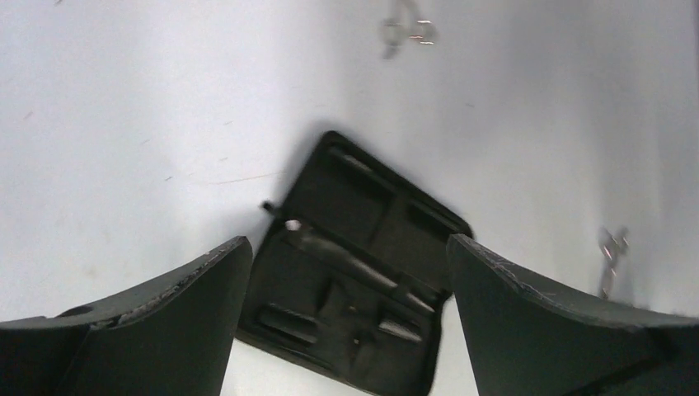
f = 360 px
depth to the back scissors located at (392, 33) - 39 centimeters
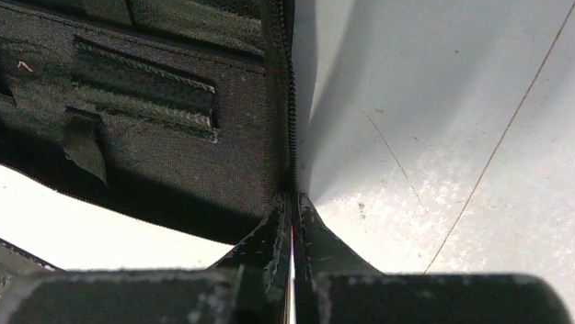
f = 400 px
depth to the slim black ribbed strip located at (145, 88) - 13 centimeters
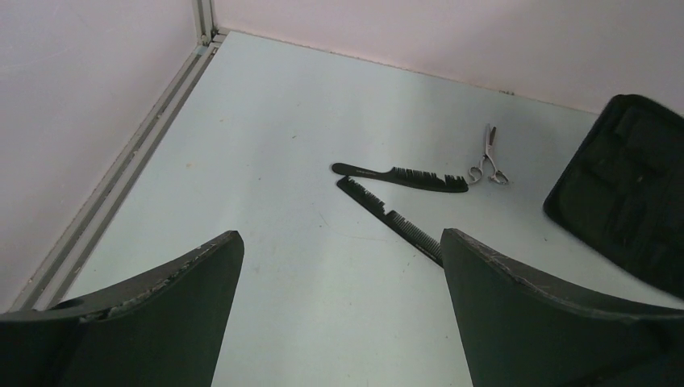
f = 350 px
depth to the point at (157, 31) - 53 centimeters
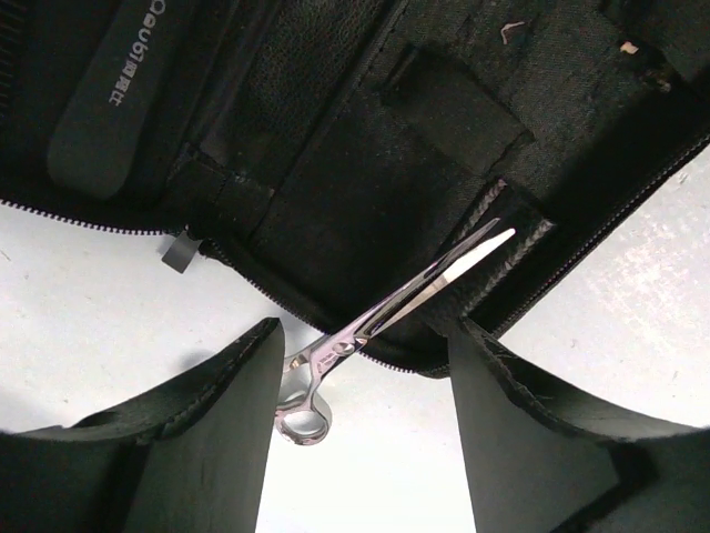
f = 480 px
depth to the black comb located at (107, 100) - 13 centimeters
